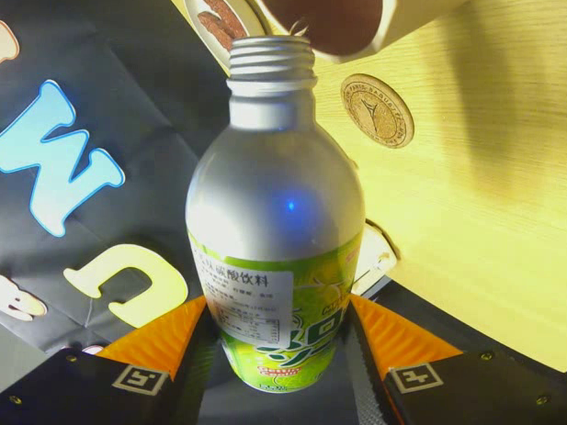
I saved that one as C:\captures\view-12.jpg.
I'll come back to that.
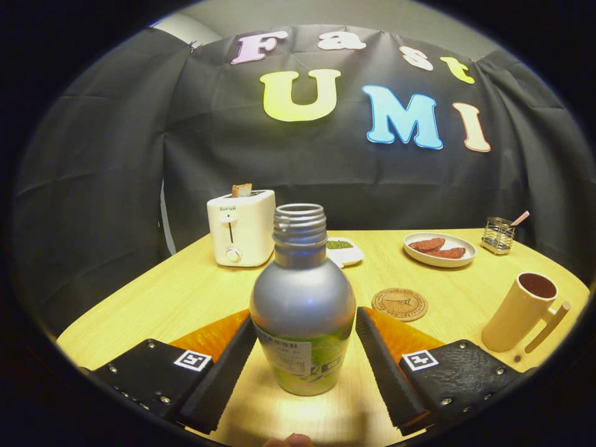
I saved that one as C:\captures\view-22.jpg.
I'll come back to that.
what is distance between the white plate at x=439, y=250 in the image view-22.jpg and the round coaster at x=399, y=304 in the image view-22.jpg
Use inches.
Close to 10.1 inches.
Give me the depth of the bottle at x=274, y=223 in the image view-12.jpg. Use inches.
Maybe 3.3 inches.
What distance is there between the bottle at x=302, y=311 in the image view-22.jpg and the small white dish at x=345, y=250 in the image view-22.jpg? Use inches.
Estimated: 15.4 inches.
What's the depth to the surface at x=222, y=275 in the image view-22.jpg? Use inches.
I'd estimate 14.6 inches.
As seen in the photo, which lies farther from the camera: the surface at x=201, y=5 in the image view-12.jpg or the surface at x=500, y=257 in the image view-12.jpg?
It's the surface at x=201, y=5 in the image view-12.jpg.
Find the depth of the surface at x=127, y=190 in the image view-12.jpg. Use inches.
26.3 inches.
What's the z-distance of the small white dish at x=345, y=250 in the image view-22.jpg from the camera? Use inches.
That's 18.4 inches.
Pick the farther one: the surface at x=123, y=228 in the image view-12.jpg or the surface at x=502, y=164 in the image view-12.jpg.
The surface at x=123, y=228 in the image view-12.jpg is the farther one.
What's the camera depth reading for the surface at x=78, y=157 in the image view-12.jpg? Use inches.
Roughly 23.6 inches from the viewpoint.
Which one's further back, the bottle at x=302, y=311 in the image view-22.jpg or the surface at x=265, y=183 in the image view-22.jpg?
The surface at x=265, y=183 in the image view-22.jpg, by depth.
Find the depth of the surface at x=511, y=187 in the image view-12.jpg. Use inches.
Depth: 8.3 inches.
